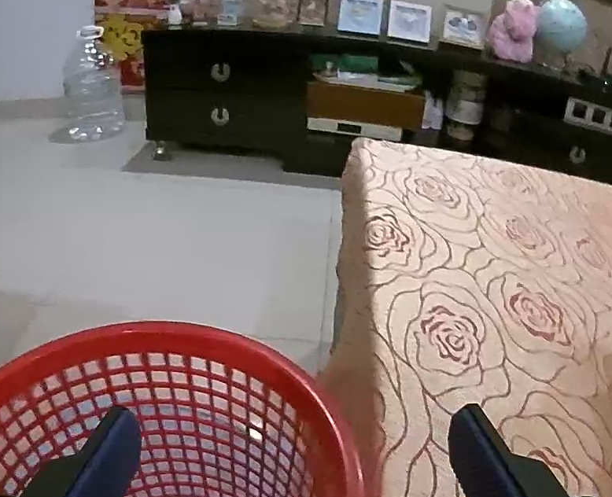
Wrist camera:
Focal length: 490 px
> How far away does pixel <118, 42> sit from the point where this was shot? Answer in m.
1.724 meters
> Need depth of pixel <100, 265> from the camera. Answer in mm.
1063 millimeters
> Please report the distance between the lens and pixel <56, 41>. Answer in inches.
69.0 inches
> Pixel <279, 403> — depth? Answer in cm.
23.8 centimeters
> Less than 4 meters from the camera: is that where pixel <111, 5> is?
yes
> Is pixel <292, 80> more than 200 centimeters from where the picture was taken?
no
